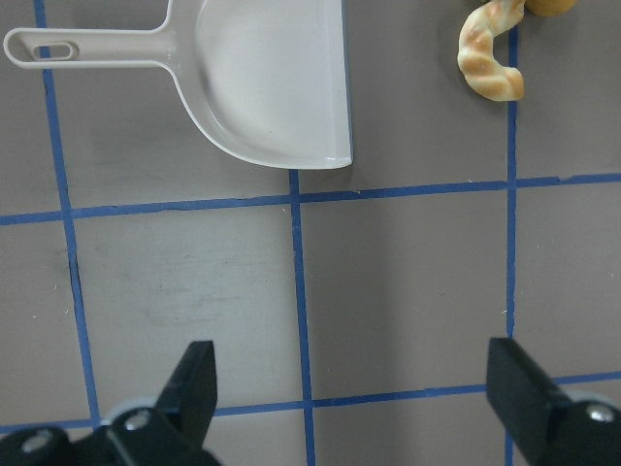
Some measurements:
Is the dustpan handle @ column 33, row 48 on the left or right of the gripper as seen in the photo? left
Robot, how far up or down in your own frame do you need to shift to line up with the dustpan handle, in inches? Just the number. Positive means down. -5.6
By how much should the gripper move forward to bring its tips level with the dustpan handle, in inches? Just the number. 9.7
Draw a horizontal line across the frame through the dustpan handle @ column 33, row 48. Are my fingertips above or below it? below
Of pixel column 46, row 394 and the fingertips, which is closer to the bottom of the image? pixel column 46, row 394
